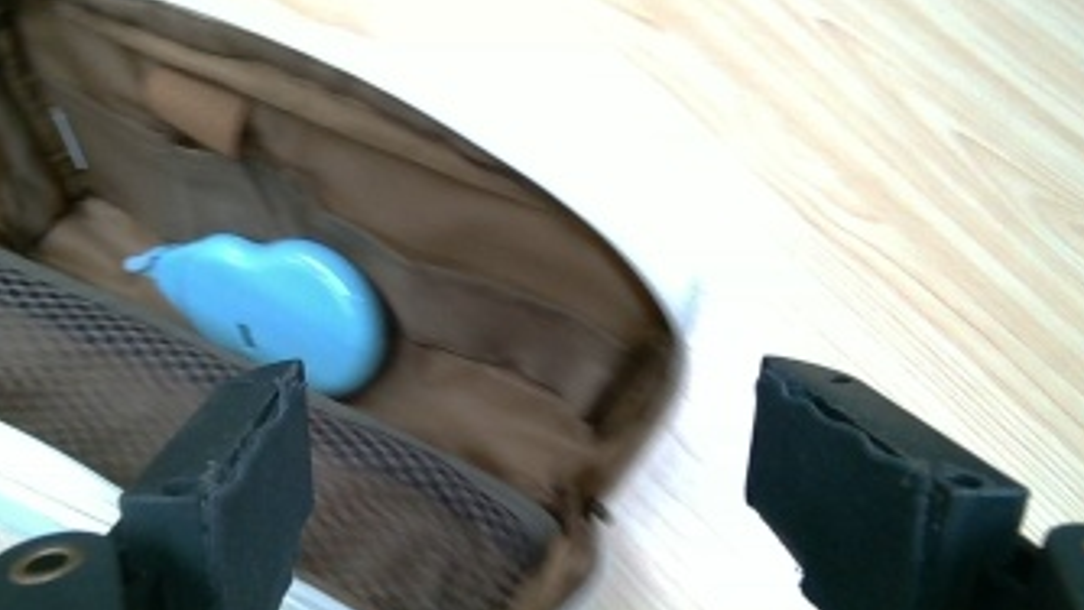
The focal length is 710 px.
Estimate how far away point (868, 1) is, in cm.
31.7
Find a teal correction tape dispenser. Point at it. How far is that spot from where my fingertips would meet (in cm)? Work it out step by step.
Where the fingertips would meet: at (525, 394), depth ≈ 11.2 cm
Teal correction tape dispenser: at (277, 296), depth ≈ 21.0 cm
Ahead = object depth − fingertip depth = 21.0 − 11.2 = 9.8 cm
Right of the fingertips ≈ -6.6 cm
Down from the fingertips ≈ -2.3 cm
Straight-line distance = √(ahead² + right² + down²) = √(9.8² + (-6.6)² + (-2.3)²) = 12.0 cm
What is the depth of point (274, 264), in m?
0.206
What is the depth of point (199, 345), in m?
0.183
